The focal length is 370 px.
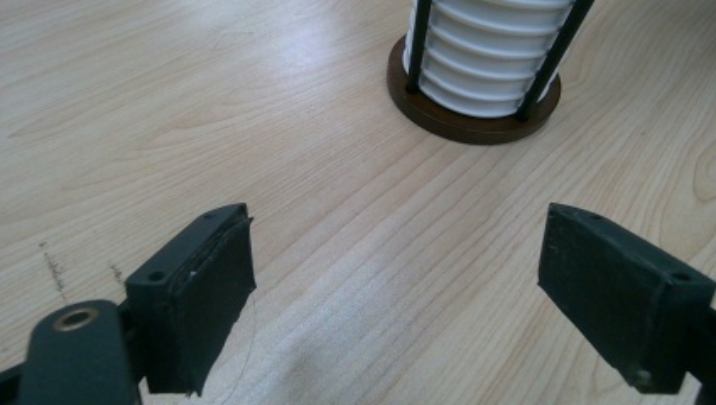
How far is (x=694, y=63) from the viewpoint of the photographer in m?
0.255

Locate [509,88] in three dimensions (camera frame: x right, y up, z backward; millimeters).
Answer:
(78, 59, -189)

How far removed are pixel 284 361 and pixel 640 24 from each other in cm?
34.7

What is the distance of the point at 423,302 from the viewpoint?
0.521ft

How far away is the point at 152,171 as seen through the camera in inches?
7.61

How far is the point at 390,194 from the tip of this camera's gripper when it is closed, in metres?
0.077

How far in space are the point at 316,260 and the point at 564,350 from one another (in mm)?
111

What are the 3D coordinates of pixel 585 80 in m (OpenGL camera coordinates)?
(0.151, 0.082, -0.243)

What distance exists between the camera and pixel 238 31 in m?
0.262

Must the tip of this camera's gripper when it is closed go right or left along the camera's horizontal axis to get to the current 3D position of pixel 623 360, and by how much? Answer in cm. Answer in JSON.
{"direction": "right", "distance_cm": 4.3}

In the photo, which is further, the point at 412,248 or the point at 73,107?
the point at 73,107

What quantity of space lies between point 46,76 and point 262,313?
0.712 feet

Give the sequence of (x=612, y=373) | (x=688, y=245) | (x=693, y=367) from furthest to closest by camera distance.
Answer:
(x=688, y=245) > (x=612, y=373) > (x=693, y=367)

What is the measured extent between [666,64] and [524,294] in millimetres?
217

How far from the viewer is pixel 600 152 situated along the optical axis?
0.208 metres

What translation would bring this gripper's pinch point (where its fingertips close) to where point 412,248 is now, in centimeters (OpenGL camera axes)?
(1.6, -1.4, -5.9)

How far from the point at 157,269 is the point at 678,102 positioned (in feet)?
0.996

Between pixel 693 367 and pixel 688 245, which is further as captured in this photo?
pixel 688 245

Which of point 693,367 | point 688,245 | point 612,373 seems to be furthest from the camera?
point 688,245

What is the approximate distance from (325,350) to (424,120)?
134 mm

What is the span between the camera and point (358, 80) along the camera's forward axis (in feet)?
0.776

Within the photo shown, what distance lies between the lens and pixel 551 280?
9.4 cm

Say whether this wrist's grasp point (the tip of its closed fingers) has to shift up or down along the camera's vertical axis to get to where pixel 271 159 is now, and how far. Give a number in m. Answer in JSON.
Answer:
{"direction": "up", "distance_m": 0.031}

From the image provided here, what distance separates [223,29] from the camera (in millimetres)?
263

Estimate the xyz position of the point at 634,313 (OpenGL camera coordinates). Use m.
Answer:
(0.052, -0.021, -0.068)

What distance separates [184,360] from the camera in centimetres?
6.6
